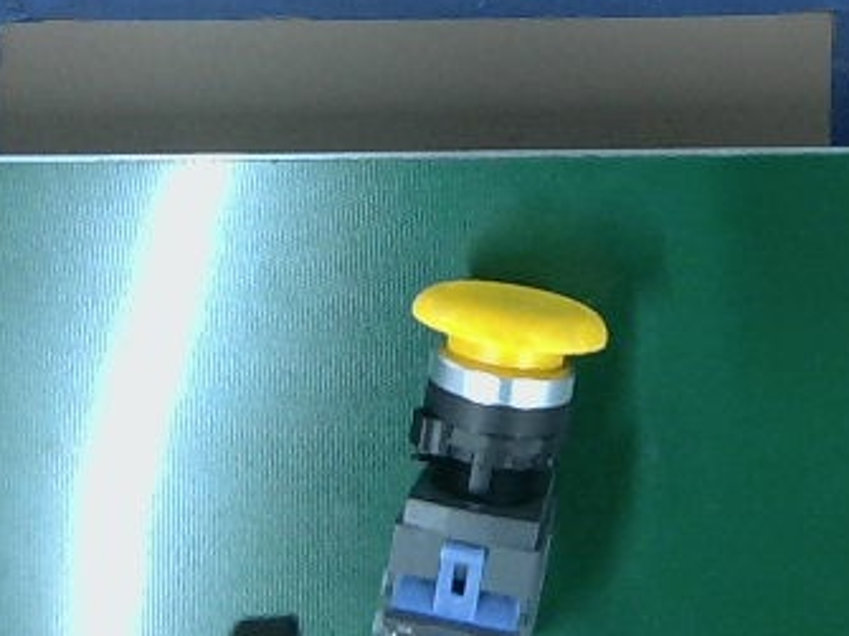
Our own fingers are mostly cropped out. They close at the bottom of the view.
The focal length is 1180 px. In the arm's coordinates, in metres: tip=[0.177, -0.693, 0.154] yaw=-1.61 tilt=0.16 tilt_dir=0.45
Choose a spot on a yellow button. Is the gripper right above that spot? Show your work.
Yellow button: pixel (500, 325)
Going straight down, the gripper lands at: (656, 490)
Offset right in the image ≈ -0.031 m
Offset up in the image ≈ 0.038 m
Image right, in the arm's axes = (cos(yaw), sin(yaw)) = (cos(-1.61), sin(-1.61)) = (-0.039, -0.999)
Image up, in the arm's axes = (-sin(yaw), cos(yaw)) = (0.999, -0.039)
Move = offset right * image right + offset up * image up = -0.031 * (-0.039, -0.999) + 0.038 * (0.999, -0.039) = (0.039, 0.029) m
Target = tip + move = (0.177, -0.693) + (0.039, 0.029) = (0.216, -0.664) m
Distance to move = sqrt(0.039^2 + 0.029^2) = 0.049 m
Lined up (within 0.02 m)? 0.049 >= 0.02, so no
